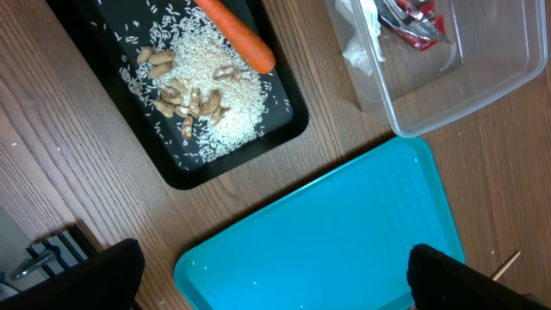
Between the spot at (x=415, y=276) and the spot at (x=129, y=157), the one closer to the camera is the spot at (x=415, y=276).
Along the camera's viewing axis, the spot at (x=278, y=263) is 0.42 m out.
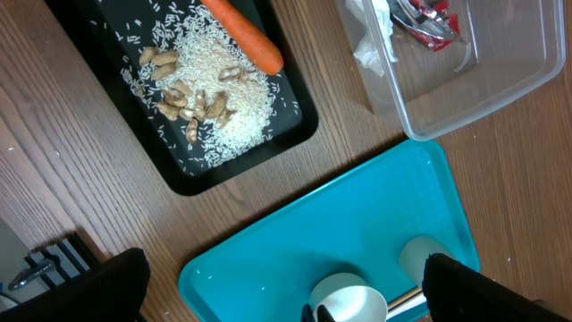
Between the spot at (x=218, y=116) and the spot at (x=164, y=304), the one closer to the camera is the spot at (x=218, y=116).
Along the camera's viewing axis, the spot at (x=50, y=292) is 0.06 m out.
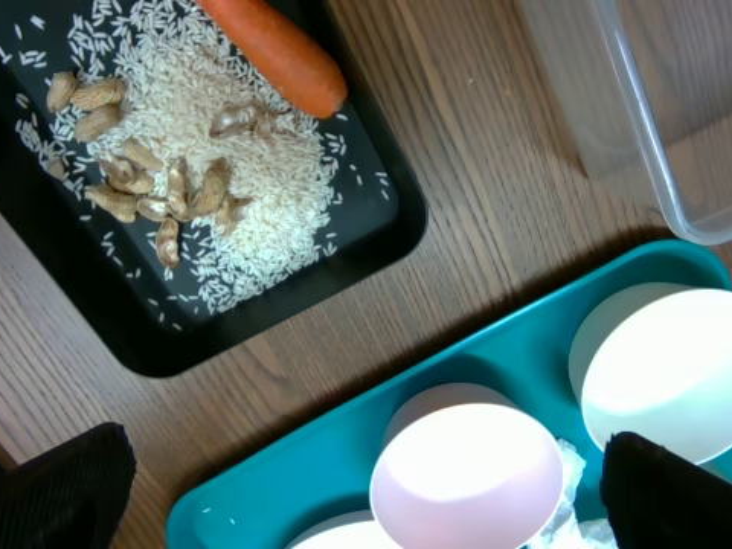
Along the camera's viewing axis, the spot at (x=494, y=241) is 0.30 m out.
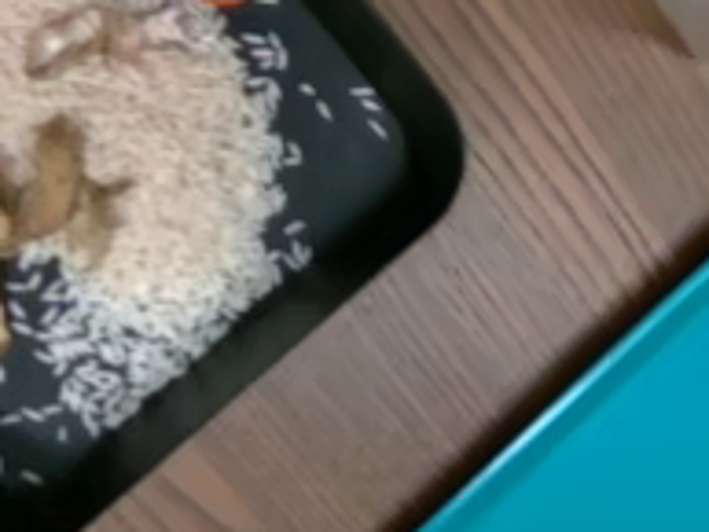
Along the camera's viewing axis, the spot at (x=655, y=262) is 0.39 m out.
